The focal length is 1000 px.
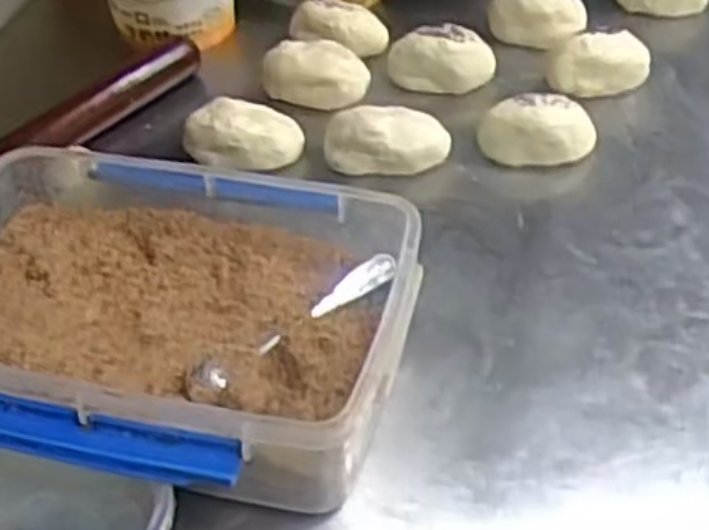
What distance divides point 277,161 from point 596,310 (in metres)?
0.29

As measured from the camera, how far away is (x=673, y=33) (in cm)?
93.6

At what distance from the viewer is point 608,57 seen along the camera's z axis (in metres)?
0.87

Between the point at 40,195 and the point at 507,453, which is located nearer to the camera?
the point at 507,453

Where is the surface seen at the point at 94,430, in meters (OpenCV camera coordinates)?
(-0.142, 0.091, 0.541)

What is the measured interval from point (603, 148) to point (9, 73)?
2.619 ft

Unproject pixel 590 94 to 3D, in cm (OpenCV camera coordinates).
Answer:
(20.5, -14.8, 87.8)

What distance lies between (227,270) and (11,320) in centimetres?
14.4

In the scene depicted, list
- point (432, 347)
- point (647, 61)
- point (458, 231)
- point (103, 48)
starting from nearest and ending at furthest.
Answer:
1. point (432, 347)
2. point (458, 231)
3. point (647, 61)
4. point (103, 48)

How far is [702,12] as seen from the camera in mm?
951

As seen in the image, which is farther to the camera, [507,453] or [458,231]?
[458,231]

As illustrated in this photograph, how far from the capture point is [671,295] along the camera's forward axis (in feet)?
2.30

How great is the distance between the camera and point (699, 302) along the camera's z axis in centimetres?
69.7

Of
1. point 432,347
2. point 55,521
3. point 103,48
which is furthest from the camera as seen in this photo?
point 103,48

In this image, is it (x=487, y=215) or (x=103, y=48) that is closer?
(x=487, y=215)

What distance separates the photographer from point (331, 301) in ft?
2.12

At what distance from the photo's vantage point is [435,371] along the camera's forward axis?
662 millimetres

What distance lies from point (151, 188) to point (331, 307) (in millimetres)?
173

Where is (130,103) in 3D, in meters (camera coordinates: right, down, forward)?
(-0.202, -0.146, 0.893)

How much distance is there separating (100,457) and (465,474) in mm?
219

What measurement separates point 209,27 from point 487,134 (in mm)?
324

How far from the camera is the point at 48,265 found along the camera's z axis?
2.203ft

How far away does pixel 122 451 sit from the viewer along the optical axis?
532 millimetres
